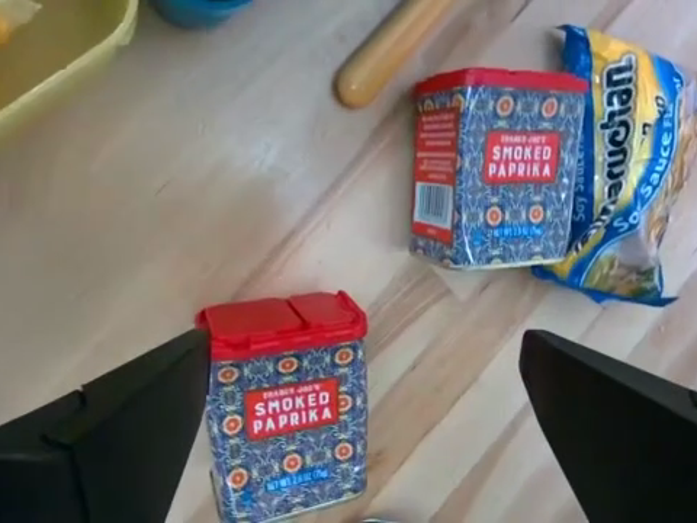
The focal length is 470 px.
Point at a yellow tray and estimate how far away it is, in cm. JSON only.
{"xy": [58, 50], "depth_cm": 16.9}
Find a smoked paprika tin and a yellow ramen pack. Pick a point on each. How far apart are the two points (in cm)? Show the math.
Smoked paprika tin: pixel (498, 115), depth: about 18.8 cm
Yellow ramen pack: pixel (652, 100), depth: about 22.0 cm
Offset in the image plane: about 8.7 cm
Depth offset = 22.0 - 18.8 = 3.2 cm
Straight-line distance = sqrt(offset in the image plane^2 + depth offset^2) = sqrt(8.7^2 + 3.2^2) = 9.3 cm
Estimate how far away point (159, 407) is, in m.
0.080
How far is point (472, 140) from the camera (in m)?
0.188
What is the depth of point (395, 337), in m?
0.248
